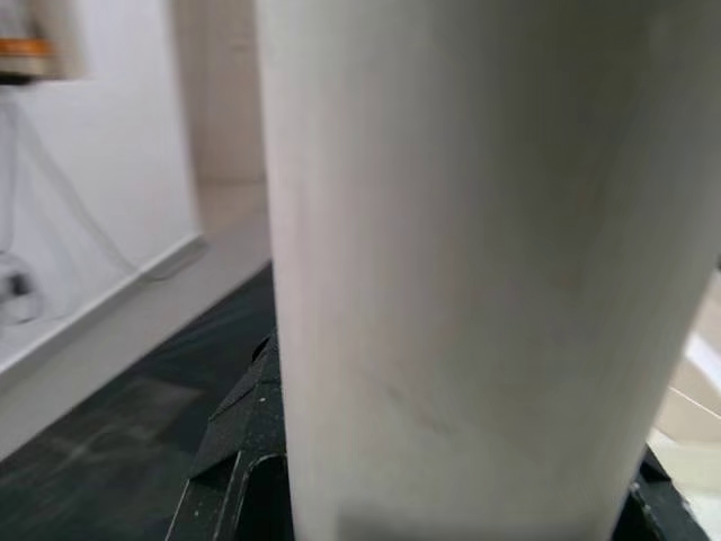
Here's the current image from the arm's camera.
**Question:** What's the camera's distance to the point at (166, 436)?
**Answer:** Its depth is about 11.6 inches.

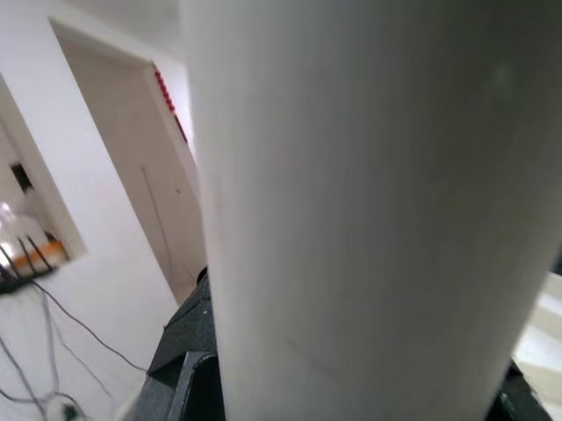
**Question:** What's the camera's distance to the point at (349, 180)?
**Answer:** Its depth is about 1.7 inches.

